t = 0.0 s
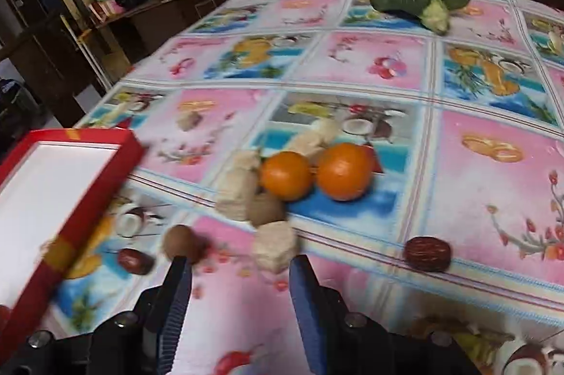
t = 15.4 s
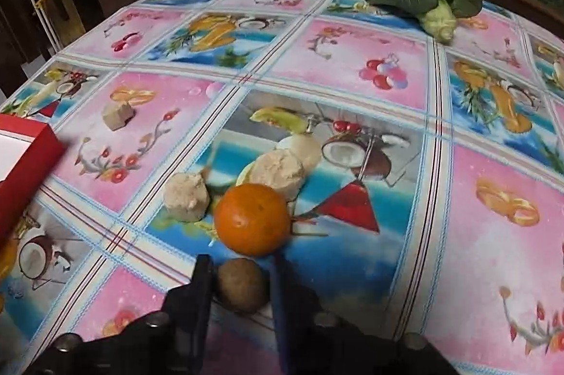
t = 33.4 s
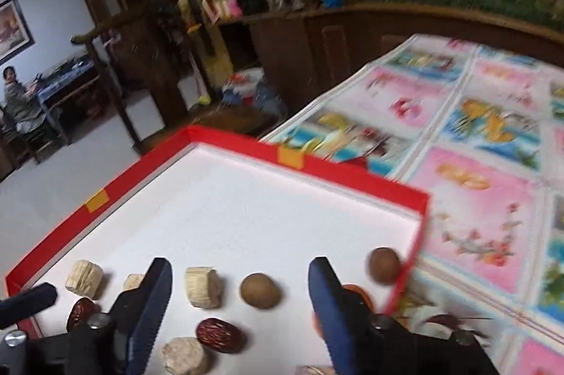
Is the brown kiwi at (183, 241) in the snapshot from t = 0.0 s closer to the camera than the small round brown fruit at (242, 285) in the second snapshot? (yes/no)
no
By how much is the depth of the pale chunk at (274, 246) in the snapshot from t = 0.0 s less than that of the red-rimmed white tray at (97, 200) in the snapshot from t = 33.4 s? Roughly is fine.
11 centimeters
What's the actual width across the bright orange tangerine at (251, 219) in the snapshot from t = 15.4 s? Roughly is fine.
3 centimeters
